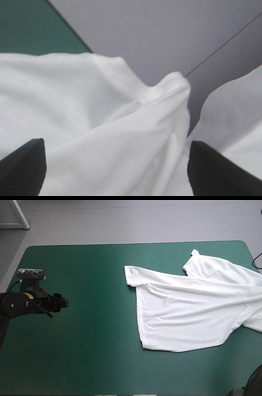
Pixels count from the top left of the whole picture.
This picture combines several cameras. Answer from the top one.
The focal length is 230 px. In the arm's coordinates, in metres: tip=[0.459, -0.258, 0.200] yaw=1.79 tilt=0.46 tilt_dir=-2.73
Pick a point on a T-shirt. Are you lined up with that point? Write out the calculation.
T-shirt: at (106, 134)
Spot straight below the gripper: (125, 135)
Gap right in the picture ≈ -0.022 m
Gap up in the picture ≈ 0.001 m
Picture right, in the arm's axes = (cos(yaw), sin(yaw)) = (cos(1.79), sin(1.79)) = (-0.217, 0.976)
Picture up, in the arm's axes = (-sin(yaw), cos(yaw)) = (-0.976, -0.217)
Move = gap right × picture right + gap up × picture up = -0.022 × (-0.217, 0.976) + 0.001 × (-0.976, -0.217) = (0.004, -0.022) m
Goal = tip + move = (0.459, -0.258) + (0.004, -0.022) = (0.463, -0.280) m
Length of the move = √(0.004² + (-0.022)²) = 0.022 m
Lined up (within 0.02 m)? 0.022 ≥ 0.02, so no
